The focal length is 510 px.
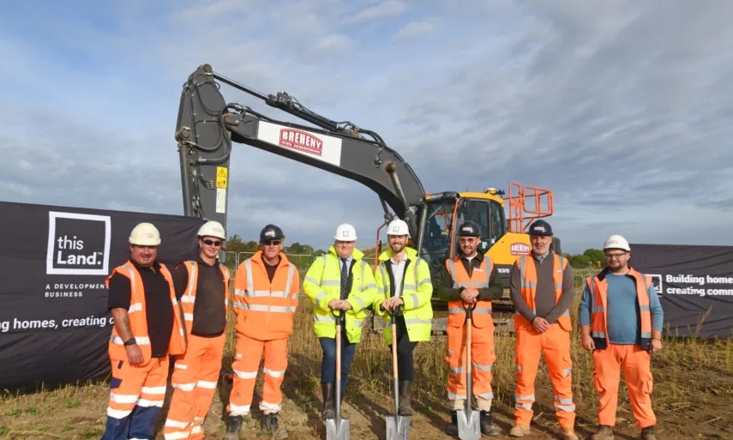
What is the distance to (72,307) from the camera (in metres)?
5.57

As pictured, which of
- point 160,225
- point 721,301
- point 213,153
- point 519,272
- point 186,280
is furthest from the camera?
point 721,301

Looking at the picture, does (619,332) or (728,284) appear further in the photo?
(728,284)

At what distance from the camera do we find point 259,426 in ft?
16.8

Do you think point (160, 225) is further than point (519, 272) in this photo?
Yes

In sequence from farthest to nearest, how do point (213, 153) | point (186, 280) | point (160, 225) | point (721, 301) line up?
point (721, 301) → point (213, 153) → point (160, 225) → point (186, 280)

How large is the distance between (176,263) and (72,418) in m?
2.04

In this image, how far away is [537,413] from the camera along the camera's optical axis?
226 inches

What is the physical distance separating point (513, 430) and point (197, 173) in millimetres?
5223

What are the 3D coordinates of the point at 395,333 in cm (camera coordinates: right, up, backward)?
(30, -115, -515)

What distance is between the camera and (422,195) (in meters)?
10.2

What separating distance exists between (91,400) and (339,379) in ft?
9.80

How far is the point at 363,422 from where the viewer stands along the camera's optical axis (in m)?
5.41

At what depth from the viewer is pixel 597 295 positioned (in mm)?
4973

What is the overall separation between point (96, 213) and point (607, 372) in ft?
18.6

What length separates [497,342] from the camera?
8.49 meters

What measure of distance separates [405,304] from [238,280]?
5.31 feet

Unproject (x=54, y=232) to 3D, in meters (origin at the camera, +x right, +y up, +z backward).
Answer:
(-3.42, -0.13, -5.49)

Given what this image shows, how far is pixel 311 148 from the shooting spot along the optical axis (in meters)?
8.59

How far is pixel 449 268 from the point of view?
17.3 feet

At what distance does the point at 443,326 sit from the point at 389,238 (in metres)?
4.91

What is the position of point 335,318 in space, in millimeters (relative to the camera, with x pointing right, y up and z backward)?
(-301, -960, -4925)

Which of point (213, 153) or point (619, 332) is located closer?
point (619, 332)
